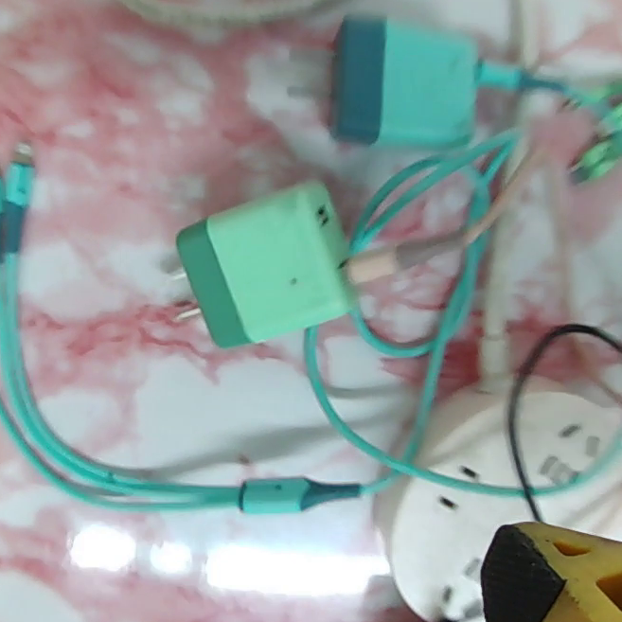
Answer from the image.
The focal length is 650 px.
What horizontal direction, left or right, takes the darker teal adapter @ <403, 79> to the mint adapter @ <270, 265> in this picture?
left
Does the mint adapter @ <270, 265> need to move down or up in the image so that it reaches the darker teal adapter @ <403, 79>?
up
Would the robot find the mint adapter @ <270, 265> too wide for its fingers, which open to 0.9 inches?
yes
